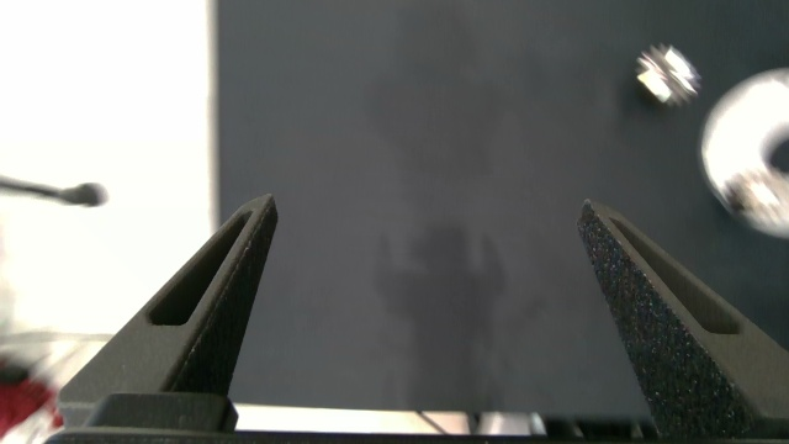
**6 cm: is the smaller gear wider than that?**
Nope.

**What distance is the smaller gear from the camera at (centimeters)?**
36.4 cm.

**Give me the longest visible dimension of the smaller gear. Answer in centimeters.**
6.1 cm.

